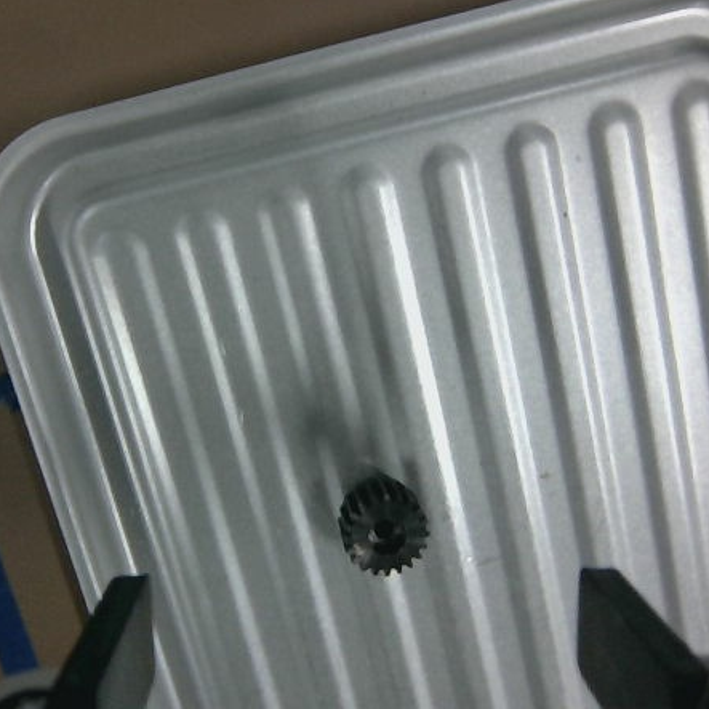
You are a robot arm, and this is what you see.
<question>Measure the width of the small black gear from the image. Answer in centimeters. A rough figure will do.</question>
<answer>2</answer>
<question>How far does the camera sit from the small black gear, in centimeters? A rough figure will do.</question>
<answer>18</answer>
